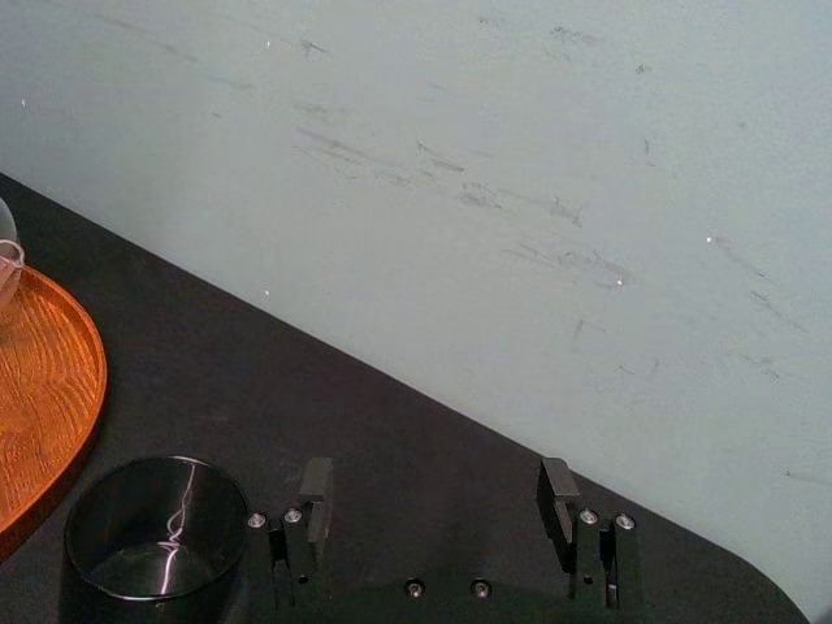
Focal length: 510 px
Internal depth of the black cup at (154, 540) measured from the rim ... 0.055 meters
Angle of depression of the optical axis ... 25 deg
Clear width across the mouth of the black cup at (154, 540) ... 0.062 meters
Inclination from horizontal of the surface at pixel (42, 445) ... 1 deg
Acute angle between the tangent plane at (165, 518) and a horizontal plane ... 89 deg
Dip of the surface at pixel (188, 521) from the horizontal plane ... 88 deg
